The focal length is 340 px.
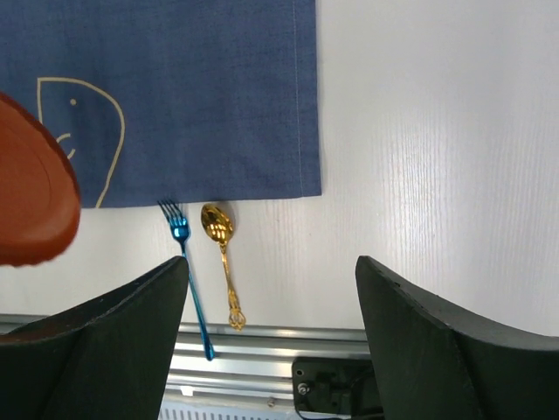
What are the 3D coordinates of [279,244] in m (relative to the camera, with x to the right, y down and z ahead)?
(0.000, 0.035, 0.383)

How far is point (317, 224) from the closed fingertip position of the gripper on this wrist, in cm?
22.5

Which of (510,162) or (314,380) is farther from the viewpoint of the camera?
(314,380)

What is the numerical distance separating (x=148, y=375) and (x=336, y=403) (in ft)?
1.234

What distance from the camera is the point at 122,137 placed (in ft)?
1.267

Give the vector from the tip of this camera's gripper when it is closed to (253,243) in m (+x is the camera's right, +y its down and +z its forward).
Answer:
(-0.025, 0.014, 0.240)

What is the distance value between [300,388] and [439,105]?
353 millimetres

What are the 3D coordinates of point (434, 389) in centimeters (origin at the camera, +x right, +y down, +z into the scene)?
(3.5, 4.0, 7.6)

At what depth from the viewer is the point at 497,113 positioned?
0.313 metres

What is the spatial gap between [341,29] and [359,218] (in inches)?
7.27

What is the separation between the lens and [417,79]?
0.319 metres

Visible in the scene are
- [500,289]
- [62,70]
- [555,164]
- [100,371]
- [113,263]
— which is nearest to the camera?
[100,371]

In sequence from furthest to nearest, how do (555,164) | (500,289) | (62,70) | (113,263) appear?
1. (113,263)
2. (62,70)
3. (500,289)
4. (555,164)

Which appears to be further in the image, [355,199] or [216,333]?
[216,333]

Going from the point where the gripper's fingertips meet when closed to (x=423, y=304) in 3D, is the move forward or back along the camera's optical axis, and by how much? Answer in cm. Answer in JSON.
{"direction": "back", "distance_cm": 5.7}

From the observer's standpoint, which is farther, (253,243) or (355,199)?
(253,243)

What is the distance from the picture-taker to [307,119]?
0.344 m

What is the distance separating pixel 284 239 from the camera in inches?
14.98

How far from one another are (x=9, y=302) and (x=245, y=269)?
14.08 inches

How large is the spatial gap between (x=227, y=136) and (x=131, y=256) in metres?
0.196

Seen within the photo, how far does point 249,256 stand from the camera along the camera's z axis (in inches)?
15.49

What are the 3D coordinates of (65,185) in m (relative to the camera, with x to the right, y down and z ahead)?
(-0.169, -0.022, 0.268)

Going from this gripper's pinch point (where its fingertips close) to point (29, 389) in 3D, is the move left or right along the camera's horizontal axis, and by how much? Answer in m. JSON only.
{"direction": "left", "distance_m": 0.037}

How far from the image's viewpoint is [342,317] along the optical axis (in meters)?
0.390

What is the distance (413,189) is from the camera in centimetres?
34.2

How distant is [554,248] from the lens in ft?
1.089

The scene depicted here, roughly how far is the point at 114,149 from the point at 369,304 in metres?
0.361
